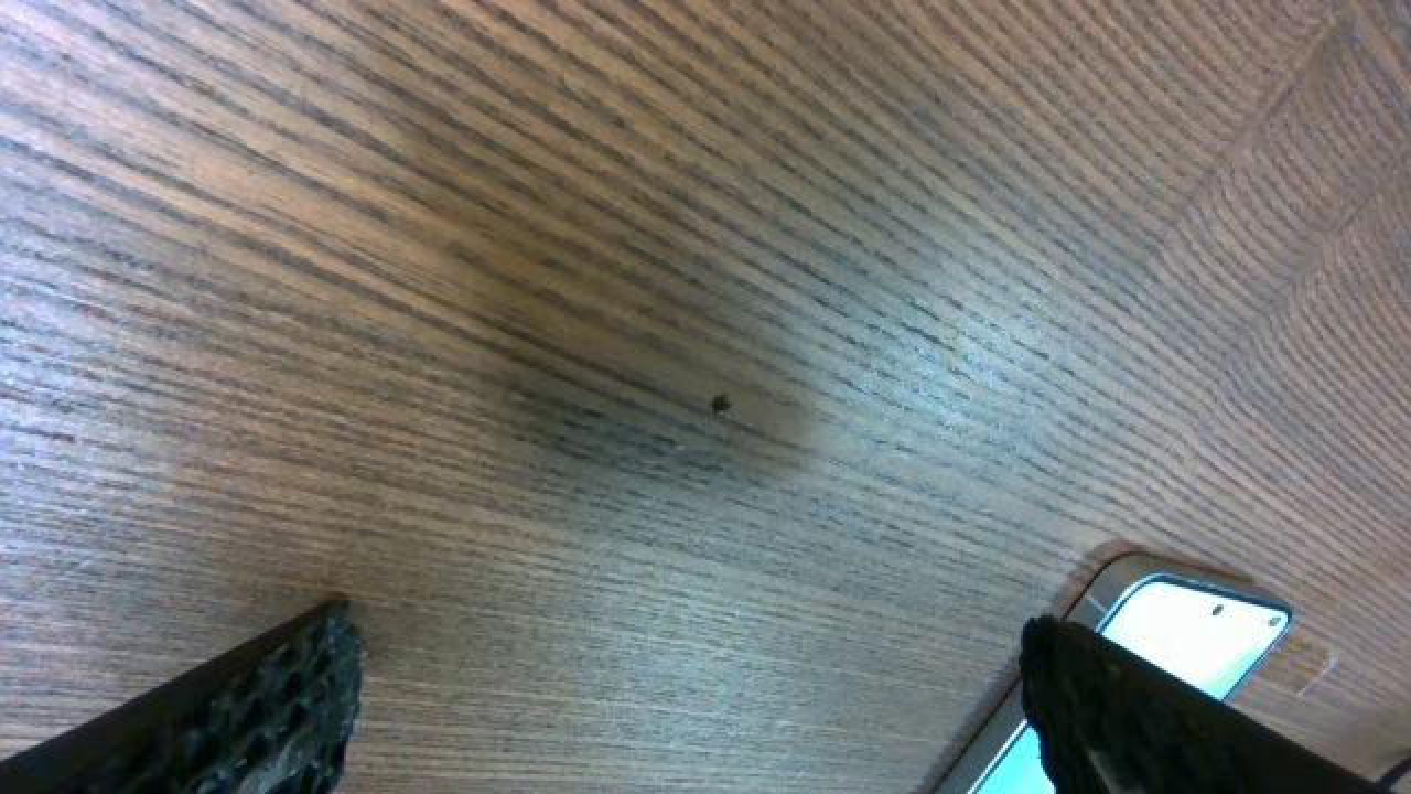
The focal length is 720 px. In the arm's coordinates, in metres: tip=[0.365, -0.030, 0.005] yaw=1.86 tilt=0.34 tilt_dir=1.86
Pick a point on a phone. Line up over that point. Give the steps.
Phone: pixel (1198, 620)
Spot straight below the gripper: (660, 565)
Error right in the picture ≈ 0.125 m
Error up in the picture ≈ -0.043 m
Picture right, in the arm's axes = (cos(yaw), sin(yaw)) = (cos(1.86), sin(1.86)) = (-0.285, 0.958)
Picture up, in the arm's axes = (-sin(yaw), cos(yaw)) = (-0.958, -0.285)
Move = error right × picture right + error up × picture up = 0.125 × (-0.285, 0.958) + (-0.043) × (-0.958, -0.285) = (0.006, 0.132) m
Goal = tip + move = (0.365, -0.030) + (0.006, 0.132) = (0.371, 0.102) m
Length of the move = √(0.006² + 0.132²) = 0.132 m
Lined up before moving (within 0.02 m)? 0.132 ≥ 0.02, so no
